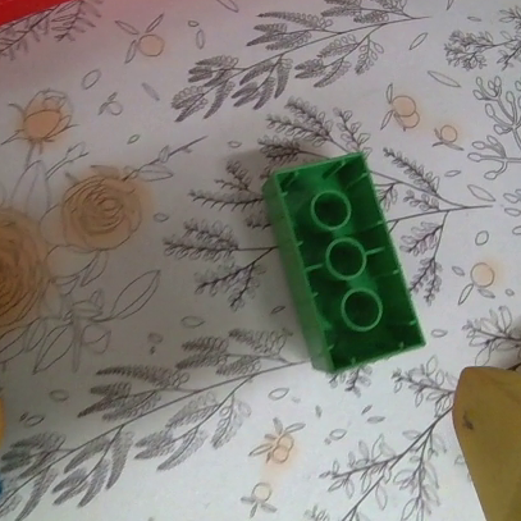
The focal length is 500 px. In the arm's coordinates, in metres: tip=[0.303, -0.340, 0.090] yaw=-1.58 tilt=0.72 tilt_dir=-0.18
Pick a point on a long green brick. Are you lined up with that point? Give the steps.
Long green brick: at (343, 260)
Going straight down, the gripper lands at: (195, 375)
Gap right in the image ≈ 0.046 m
Gap up in the image ≈ 0.035 m
Image right, in the arm's axes = (cos(yaw), sin(yaw)) = (cos(-1.58), sin(-1.58)) = (-0.009, -1.000)
Image up, in the arm's axes = (-sin(yaw), cos(yaw)) = (1.000, -0.009)
Move = gap right · image right + gap up · image up = 0.046 · (-0.009, -1.000) + 0.035 · (1.000, -0.009) = (0.035, -0.046) m
Target = tip + move = (0.303, -0.340) + (0.035, -0.046) = (0.338, -0.386) m
Distance to move = √(0.035² + (-0.046)²) = 0.058 m
Lined up (within 0.02 m)? 0.058 ≥ 0.02, so no
